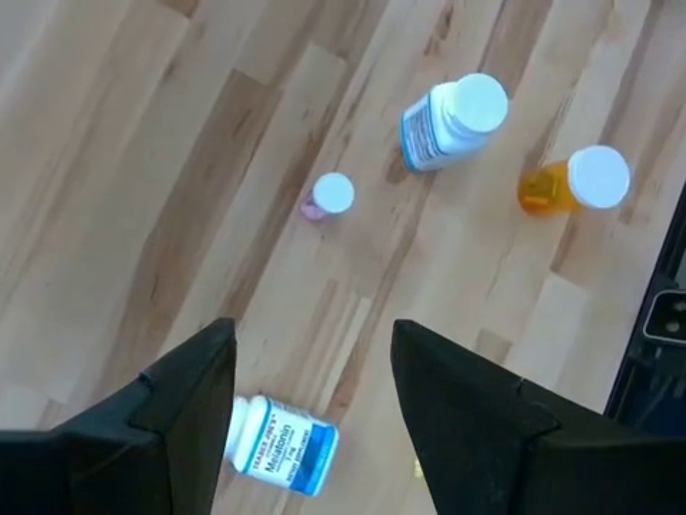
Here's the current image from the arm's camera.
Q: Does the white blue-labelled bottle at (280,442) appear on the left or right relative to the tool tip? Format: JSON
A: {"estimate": "left"}
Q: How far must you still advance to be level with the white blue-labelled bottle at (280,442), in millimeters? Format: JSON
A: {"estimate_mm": 153}
